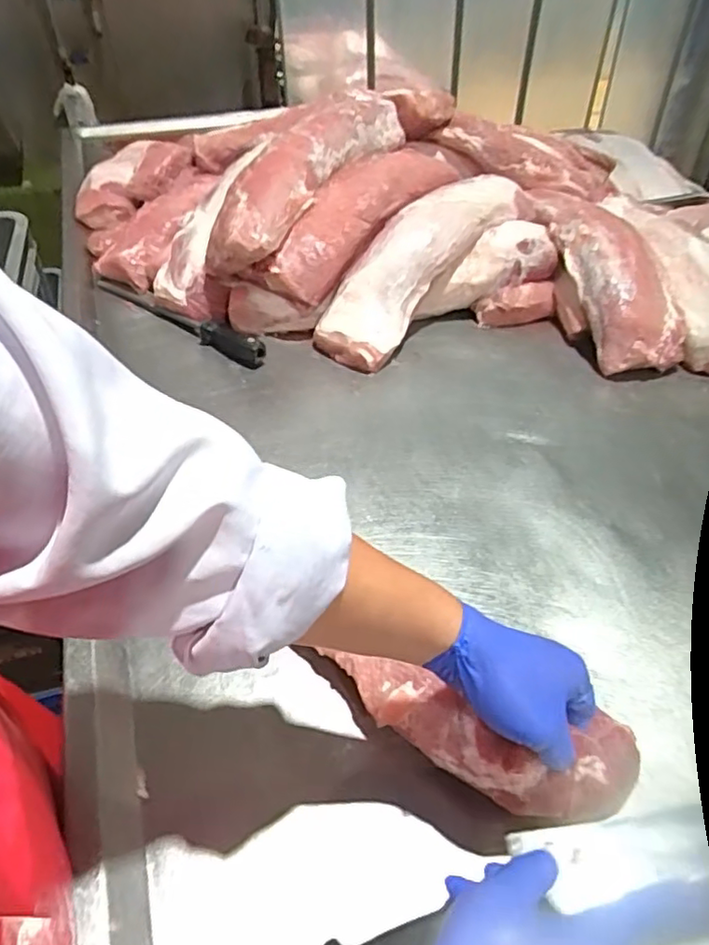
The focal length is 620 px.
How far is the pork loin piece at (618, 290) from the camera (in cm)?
96.4
